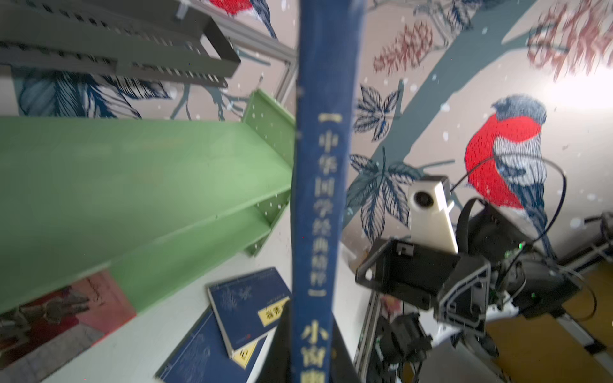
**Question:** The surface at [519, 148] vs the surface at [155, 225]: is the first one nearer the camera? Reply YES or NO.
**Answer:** NO

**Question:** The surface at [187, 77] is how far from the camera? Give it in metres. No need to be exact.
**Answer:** roughly 0.36 meters

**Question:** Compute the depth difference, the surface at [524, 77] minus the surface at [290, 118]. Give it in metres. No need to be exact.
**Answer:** roughly 0.10 meters

